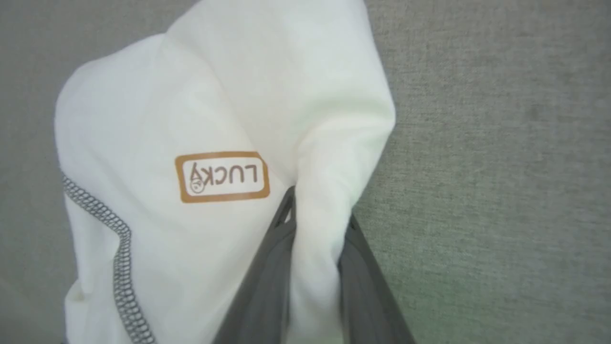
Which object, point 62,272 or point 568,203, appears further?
point 62,272

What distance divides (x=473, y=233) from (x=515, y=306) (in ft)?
0.107

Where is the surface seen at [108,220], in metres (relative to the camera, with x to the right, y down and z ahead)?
(-0.116, 0.029, 0.134)

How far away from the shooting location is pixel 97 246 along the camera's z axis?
0.441ft

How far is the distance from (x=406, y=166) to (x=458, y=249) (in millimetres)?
41

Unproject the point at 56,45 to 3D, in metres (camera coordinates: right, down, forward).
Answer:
(-0.207, -0.105, 0.181)

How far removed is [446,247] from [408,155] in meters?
0.043

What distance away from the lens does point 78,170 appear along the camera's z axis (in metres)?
0.133

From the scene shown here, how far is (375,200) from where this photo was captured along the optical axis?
11.1cm

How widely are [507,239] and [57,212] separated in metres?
0.269

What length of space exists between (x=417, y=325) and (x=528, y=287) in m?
0.047

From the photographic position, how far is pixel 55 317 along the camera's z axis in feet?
0.512

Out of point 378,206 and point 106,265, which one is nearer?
point 378,206

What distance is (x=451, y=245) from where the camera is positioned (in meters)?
0.100

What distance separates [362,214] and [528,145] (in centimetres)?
7.4

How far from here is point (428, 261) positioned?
10.3 centimetres

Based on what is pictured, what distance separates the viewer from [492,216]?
0.096m

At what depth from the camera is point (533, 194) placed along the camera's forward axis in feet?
0.299

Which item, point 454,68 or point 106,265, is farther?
point 106,265

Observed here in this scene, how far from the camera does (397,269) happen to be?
0.349ft

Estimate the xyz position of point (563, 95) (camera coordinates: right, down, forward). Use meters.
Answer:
(0.104, -0.030, 0.089)
